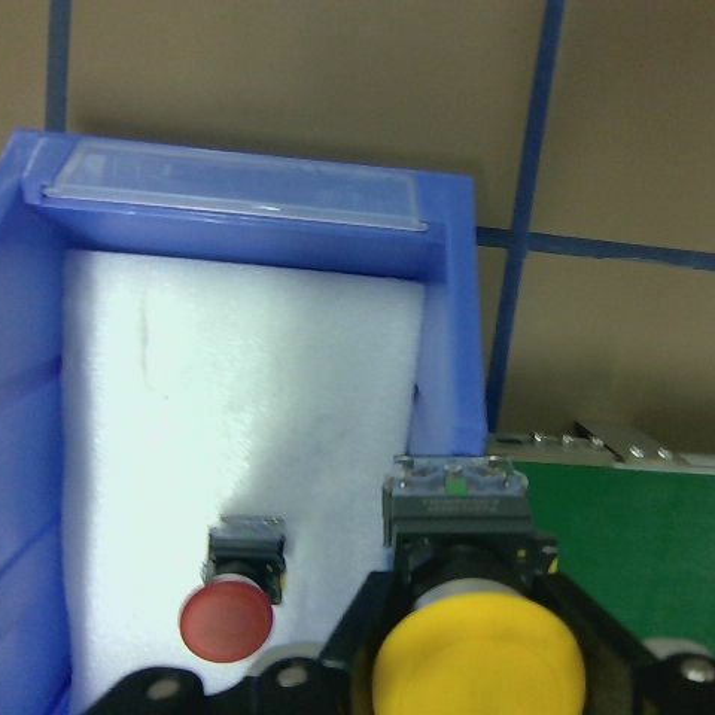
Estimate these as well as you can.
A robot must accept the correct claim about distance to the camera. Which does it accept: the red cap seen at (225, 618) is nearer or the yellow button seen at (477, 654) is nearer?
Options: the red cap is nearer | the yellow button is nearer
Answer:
the yellow button is nearer
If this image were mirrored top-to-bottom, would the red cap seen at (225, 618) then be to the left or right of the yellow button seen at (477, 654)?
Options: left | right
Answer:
left
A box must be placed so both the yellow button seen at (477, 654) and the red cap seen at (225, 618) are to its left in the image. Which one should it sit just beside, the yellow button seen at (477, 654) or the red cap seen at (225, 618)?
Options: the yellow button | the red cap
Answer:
the yellow button
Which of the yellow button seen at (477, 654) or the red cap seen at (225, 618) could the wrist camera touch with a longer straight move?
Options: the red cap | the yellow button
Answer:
the red cap
